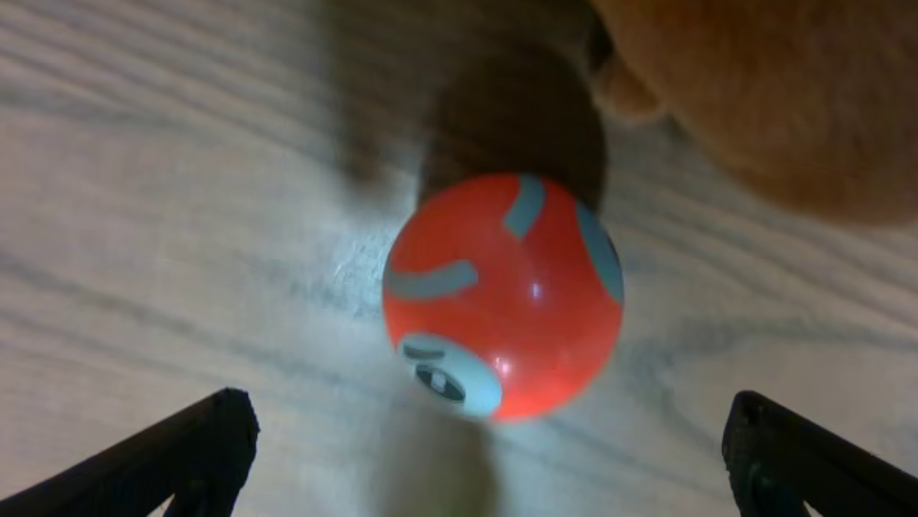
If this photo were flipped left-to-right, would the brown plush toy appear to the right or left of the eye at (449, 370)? left
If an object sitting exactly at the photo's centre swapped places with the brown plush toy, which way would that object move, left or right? right
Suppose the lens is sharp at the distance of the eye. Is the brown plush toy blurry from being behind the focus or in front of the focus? in front of the focus
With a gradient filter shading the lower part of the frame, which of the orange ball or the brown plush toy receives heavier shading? the orange ball
